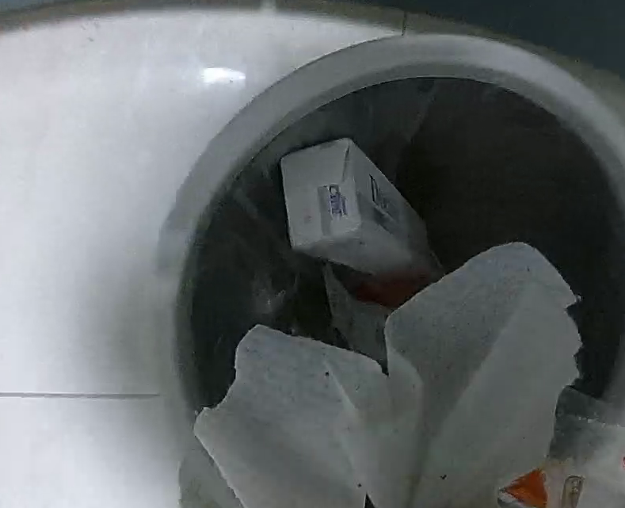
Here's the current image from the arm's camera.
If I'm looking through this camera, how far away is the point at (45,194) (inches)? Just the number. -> 11.8
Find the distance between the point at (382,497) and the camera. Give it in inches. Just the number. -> 4.1
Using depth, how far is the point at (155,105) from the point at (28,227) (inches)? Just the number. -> 4.8
